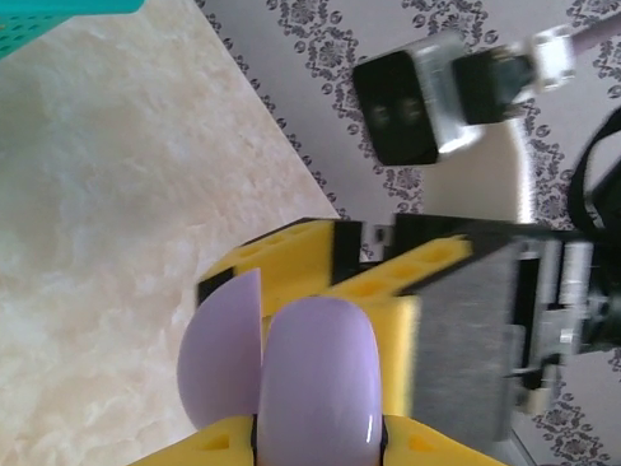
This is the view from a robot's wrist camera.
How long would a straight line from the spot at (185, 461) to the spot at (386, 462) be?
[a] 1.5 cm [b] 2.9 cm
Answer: b
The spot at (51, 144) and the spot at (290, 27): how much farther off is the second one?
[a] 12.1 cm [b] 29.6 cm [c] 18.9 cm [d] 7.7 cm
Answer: b
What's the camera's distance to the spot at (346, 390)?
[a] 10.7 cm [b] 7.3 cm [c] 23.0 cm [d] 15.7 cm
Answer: b
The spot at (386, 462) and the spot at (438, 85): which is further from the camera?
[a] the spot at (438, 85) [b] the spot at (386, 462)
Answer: a
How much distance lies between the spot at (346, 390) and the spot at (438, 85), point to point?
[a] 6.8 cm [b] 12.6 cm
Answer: b
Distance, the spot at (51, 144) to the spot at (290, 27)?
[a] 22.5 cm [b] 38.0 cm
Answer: b
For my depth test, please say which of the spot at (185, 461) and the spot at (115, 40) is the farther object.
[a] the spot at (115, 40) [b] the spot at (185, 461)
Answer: a
